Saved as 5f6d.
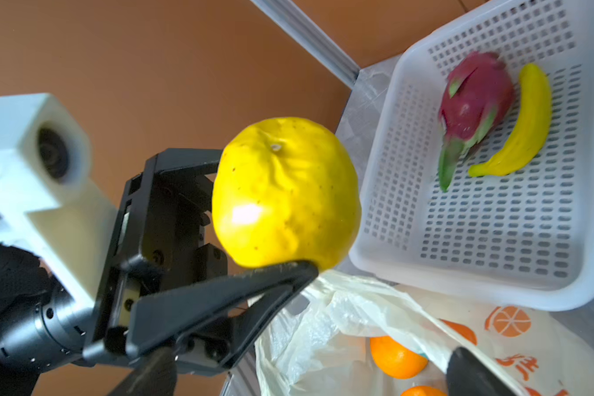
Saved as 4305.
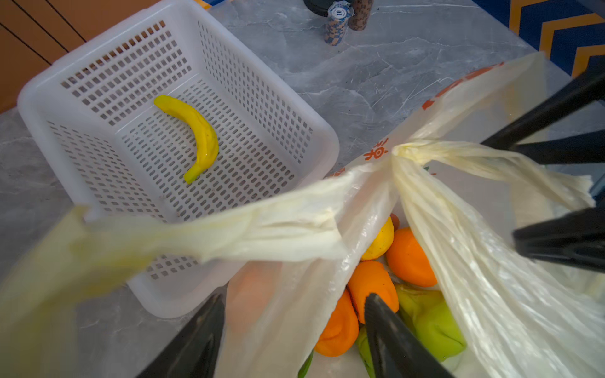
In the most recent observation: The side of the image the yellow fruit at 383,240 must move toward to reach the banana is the left.
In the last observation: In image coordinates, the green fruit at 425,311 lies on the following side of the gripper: right.
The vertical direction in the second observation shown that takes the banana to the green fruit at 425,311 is down.
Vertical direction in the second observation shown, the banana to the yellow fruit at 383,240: down.
